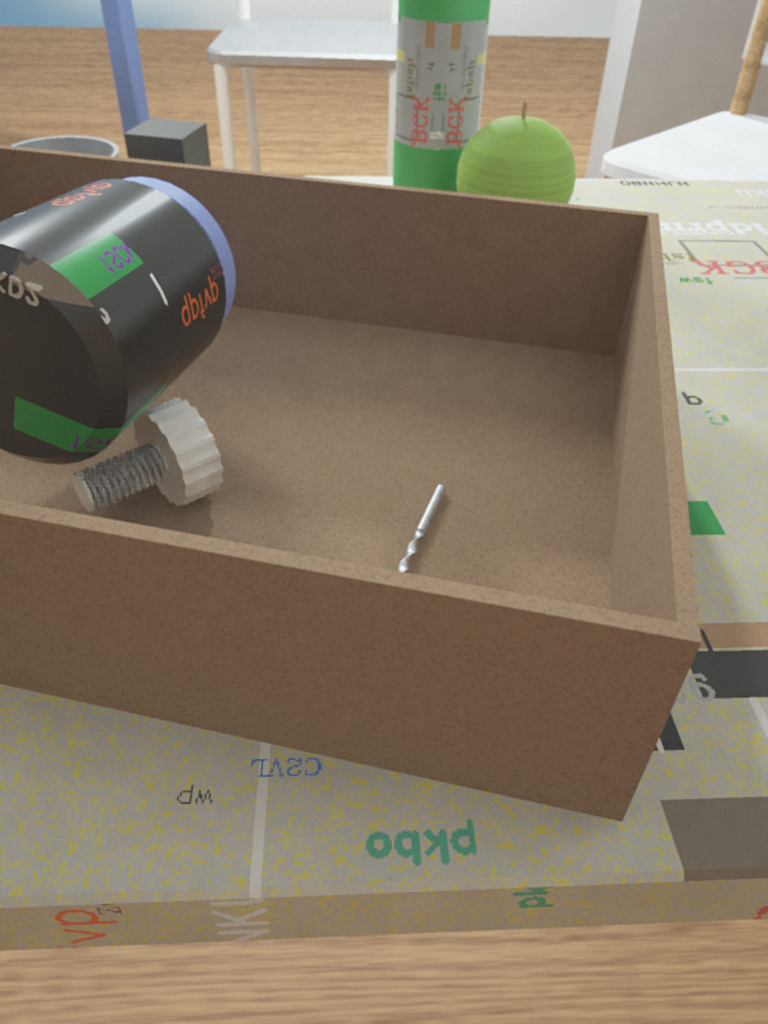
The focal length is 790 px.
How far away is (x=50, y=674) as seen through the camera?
23.3 cm

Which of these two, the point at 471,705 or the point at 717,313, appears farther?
the point at 717,313

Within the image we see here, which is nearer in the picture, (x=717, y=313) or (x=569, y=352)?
(x=569, y=352)

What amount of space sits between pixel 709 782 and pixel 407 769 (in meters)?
0.09

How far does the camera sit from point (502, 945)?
0.76 metres

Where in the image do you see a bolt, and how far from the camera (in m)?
(160, 459), 0.289 m

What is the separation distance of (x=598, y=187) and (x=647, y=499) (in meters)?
0.46

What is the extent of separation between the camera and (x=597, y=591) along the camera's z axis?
0.28m

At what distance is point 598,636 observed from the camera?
0.17 m

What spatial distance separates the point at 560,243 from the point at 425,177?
218 mm

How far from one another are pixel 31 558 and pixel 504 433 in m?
0.21

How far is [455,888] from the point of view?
0.660 ft

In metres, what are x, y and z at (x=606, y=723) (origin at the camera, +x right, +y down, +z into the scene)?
(0.054, 0.051, 0.189)

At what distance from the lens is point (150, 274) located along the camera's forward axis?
0.26m

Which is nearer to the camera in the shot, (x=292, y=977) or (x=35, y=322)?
(x=35, y=322)

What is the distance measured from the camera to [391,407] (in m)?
0.36

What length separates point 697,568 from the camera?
0.953 ft

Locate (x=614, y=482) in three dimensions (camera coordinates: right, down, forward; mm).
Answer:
(93, -12, 316)
